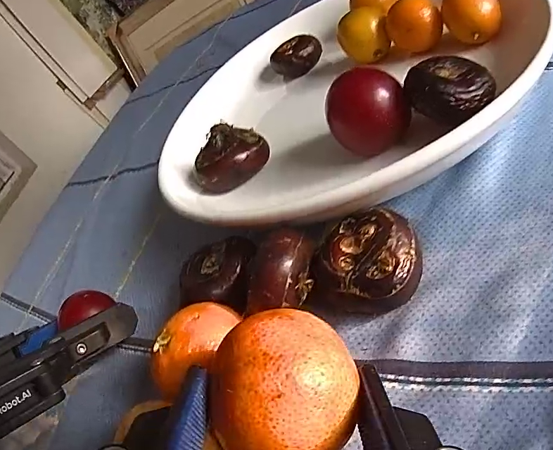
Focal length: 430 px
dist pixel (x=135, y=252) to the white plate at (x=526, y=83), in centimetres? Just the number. 26.8
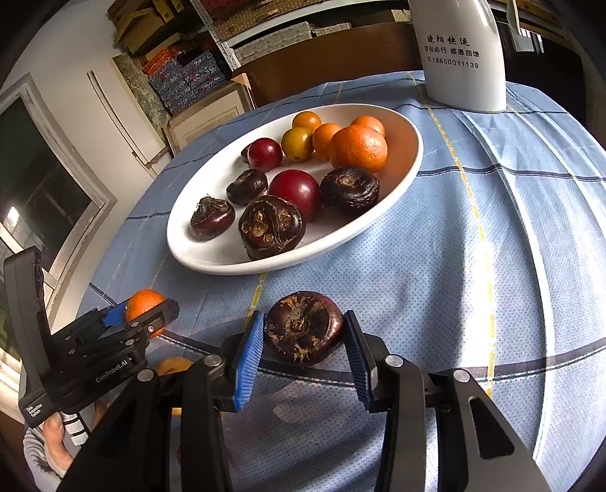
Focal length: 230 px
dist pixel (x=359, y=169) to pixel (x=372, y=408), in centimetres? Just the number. 14.6
